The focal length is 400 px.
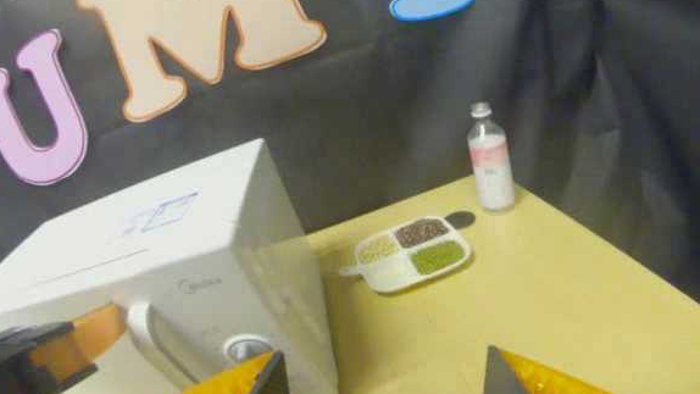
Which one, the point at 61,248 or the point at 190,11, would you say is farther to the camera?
the point at 190,11

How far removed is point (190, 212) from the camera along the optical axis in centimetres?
31.7

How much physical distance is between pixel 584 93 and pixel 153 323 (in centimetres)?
87.6

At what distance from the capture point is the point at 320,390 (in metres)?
0.327

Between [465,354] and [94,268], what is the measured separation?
0.372 m

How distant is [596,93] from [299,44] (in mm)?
637

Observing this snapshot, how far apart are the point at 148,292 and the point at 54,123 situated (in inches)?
21.31

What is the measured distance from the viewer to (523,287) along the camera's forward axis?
42.5cm

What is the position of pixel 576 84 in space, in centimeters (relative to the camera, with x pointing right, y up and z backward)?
(47.3, 27.1, -68.5)

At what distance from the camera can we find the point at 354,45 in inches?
23.26

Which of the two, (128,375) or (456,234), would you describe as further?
(456,234)

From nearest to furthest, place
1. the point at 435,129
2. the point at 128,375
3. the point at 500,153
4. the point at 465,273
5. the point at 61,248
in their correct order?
the point at 128,375, the point at 61,248, the point at 465,273, the point at 500,153, the point at 435,129

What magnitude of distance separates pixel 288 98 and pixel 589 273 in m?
0.531

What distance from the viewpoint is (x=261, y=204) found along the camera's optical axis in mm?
373

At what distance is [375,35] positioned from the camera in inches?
23.16

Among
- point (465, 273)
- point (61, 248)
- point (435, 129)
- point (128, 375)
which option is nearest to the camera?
point (128, 375)

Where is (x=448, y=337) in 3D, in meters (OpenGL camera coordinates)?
(0.108, -0.179, -0.398)

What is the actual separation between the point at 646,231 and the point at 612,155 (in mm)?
250

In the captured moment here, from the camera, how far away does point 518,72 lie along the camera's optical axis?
0.649 meters

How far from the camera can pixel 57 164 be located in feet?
1.904

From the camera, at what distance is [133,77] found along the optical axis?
54.5 centimetres

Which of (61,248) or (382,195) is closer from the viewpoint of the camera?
(61,248)

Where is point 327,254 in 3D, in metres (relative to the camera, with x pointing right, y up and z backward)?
(-0.038, -0.109, -0.641)
